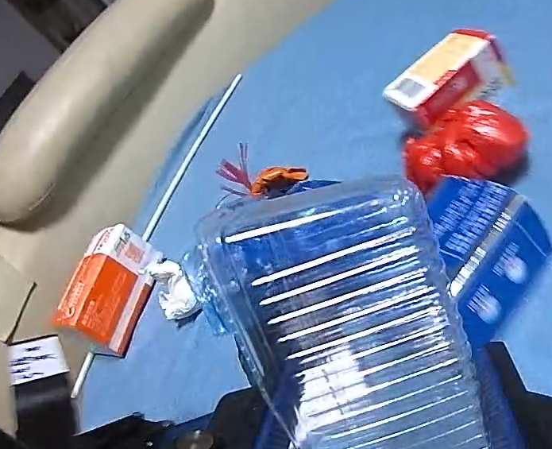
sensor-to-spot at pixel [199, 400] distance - 14 in
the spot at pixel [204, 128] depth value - 29 in
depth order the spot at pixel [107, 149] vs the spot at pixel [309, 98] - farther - the spot at pixel [107, 149]
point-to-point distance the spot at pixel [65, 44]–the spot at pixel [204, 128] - 159 in
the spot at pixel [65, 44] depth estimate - 158 in
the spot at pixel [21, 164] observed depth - 25 in
